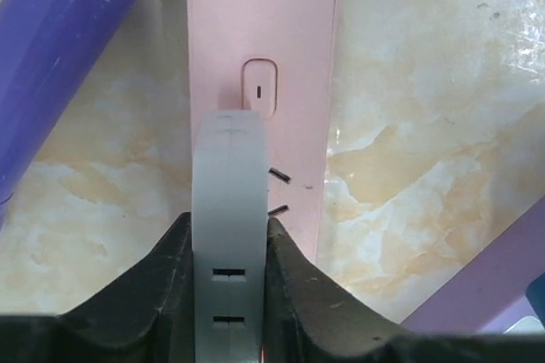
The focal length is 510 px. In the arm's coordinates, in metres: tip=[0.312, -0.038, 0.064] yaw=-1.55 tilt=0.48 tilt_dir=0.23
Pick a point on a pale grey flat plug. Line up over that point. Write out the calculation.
Pale grey flat plug: pixel (229, 225)
Going straight down, the gripper lands at: (228, 230)
Offset right in the image ~ 0.003 m
Offset up in the image ~ 0.019 m
Image right, in the arm's axes = (cos(yaw), sin(yaw)) = (cos(-1.55), sin(-1.55)) = (0.021, -1.000)
Image up, in the arm's axes = (-sin(yaw), cos(yaw)) = (1.000, 0.021)
Move = offset right * image right + offset up * image up = 0.003 * (0.021, -1.000) + 0.019 * (1.000, 0.021) = (0.019, -0.003) m
New position = tip + move = (0.312, -0.038) + (0.019, -0.003) = (0.331, -0.041) m
Distance to move = sqrt(0.019**2 + (-0.003)**2) = 0.019 m
Lined up before the move (within 0.02 m)? 0.019 < 0.02, so yes
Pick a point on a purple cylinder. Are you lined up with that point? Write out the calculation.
Purple cylinder: pixel (28, 83)
Going straight down, the gripper lands at: (228, 230)
Offset right in the image ~ -0.063 m
Offset up in the image ~ 0.038 m
Image right, in the arm's axes = (cos(yaw), sin(yaw)) = (cos(-1.55), sin(-1.55)) = (0.021, -1.000)
Image up, in the arm's axes = (-sin(yaw), cos(yaw)) = (1.000, 0.021)
Move = offset right * image right + offset up * image up = -0.063 * (0.021, -1.000) + 0.038 * (1.000, 0.021) = (0.037, 0.064) m
New position = tip + move = (0.312, -0.038) + (0.037, 0.064) = (0.349, 0.026) m
Distance to move = sqrt(0.037**2 + 0.064**2) = 0.074 m
Lined up (within 0.02 m)? 0.074 >= 0.02, so no
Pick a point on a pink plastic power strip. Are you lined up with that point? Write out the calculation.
Pink plastic power strip: pixel (274, 25)
Going straight down, the gripper lands at: (228, 230)
Offset right in the image ~ 0.011 m
Offset up in the image ~ 0.056 m
Image right, in the arm's axes = (cos(yaw), sin(yaw)) = (cos(-1.55), sin(-1.55)) = (0.021, -1.000)
Image up, in the arm's axes = (-sin(yaw), cos(yaw)) = (1.000, 0.021)
Move = offset right * image right + offset up * image up = 0.011 * (0.021, -1.000) + 0.056 * (1.000, 0.021) = (0.056, -0.010) m
New position = tip + move = (0.312, -0.038) + (0.056, -0.010) = (0.368, -0.048) m
Distance to move = sqrt(0.056**2 + (-0.010)**2) = 0.057 m
Lined up (within 0.02 m)? 0.057 >= 0.02, so no
